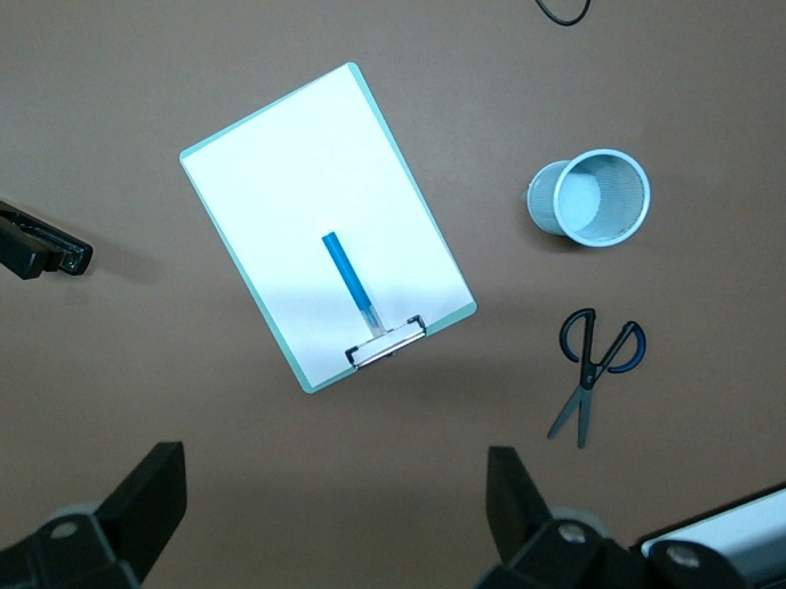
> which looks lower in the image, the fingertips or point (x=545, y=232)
The fingertips are lower in the image.
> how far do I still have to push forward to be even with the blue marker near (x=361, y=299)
41.0 cm from the fingertips.
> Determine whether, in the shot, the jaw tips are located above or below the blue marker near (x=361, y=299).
The jaw tips appear below the blue marker near (x=361, y=299) in the shot.
